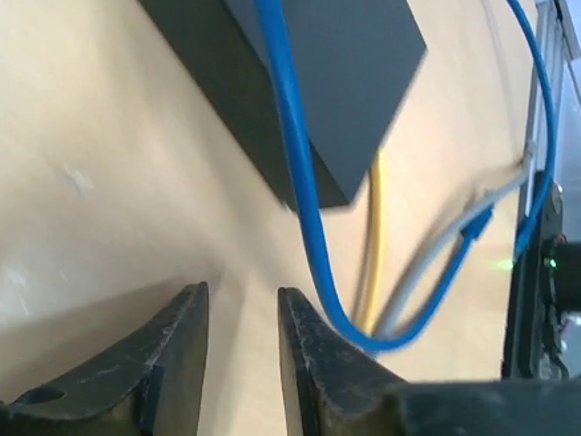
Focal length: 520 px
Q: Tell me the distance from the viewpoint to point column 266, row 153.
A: ~0.161 m
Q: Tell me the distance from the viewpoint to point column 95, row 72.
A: ~0.127 m
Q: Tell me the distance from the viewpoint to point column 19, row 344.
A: ~0.106 m
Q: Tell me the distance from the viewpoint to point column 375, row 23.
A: ~0.188 m
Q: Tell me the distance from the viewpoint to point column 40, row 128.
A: ~0.114 m
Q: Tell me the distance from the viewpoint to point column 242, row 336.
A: ~0.161 m
